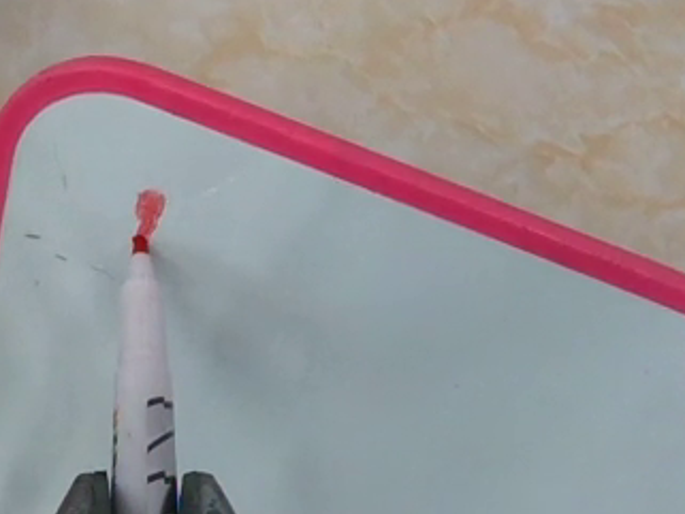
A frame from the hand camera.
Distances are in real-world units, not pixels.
Kindly provide the distance between the point at 658,237 and the point at 39,318. Round it. Don't use digits.
Answer:
Thirteen inches.
From the camera's point of view, which is nearer: the point at 658,237 or the point at 425,389?
Answer:
The point at 425,389.
Has the point at 58,491 got more than 6.1 inches of space between it and the camera? Reply YES or NO.
Answer:
YES.
Okay, the point at 592,348 versus the point at 84,47: which one's closer to the camera?
Answer:
The point at 592,348.
